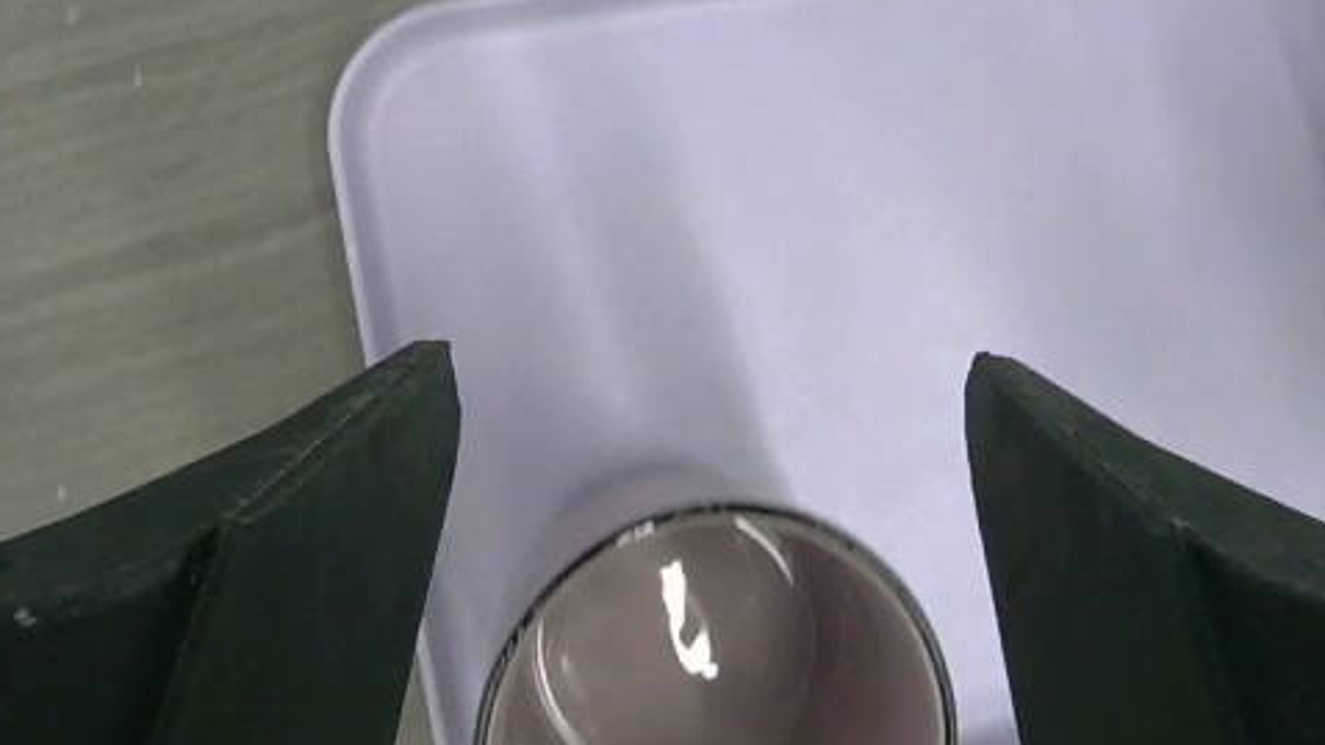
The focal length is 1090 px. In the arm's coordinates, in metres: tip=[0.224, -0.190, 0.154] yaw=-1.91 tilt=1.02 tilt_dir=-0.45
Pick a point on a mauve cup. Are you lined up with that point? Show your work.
Mauve cup: at (713, 718)
Where the gripper would land if it went straight down: (615, 378)
Gap right in the picture: about 0.026 m
Gap up in the picture: about -0.084 m
Picture right, in the arm's axes = (cos(yaw), sin(yaw)) = (cos(-1.91), sin(-1.91)) = (-0.333, -0.943)
Picture up, in the arm's axes = (-sin(yaw), cos(yaw)) = (0.943, -0.333)
Move = gap right * picture right + gap up * picture up = 0.026 * (-0.333, -0.943) + (-0.084) * (0.943, -0.333) = (-0.088, 0.003) m
Target = tip + move = (0.224, -0.190) + (-0.088, 0.003) = (0.136, -0.187) m
Distance to move = sqrt((-0.088)^2 + 0.003^2) = 0.088 m
Lined up (within 0.02 m)? 0.088 >= 0.02, so no
